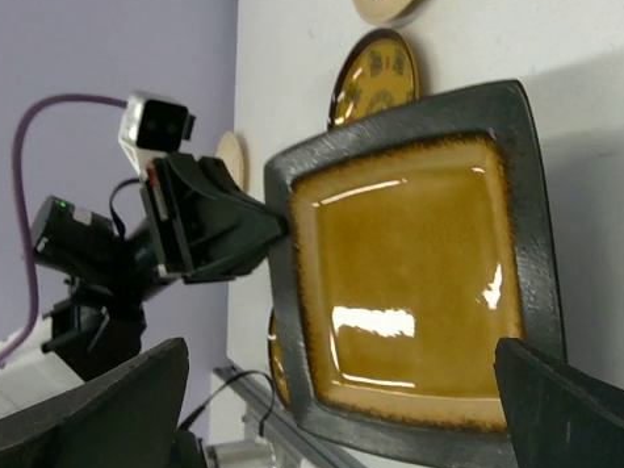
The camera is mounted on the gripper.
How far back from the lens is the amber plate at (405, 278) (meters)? Its depth is about 0.290 meters.
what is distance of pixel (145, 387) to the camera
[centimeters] It's 11.7 centimeters away.
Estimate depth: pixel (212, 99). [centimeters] Roughly 92.6 centimeters from the viewpoint.
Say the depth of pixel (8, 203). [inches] Around 31.8 inches.
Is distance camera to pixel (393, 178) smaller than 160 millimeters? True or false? False
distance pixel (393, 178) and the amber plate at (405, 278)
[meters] Roughly 0.057 meters.
